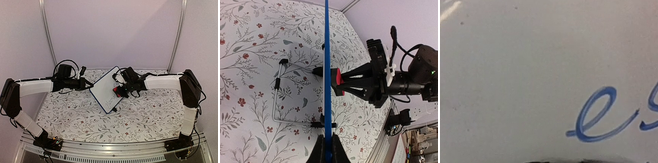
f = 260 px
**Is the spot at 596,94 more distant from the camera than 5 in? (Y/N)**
N

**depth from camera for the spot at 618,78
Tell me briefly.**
Approximately 3 in.

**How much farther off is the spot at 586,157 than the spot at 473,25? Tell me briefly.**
I'd say 1 in.

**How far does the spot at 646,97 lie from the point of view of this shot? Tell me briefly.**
Somewhere near 3 in.

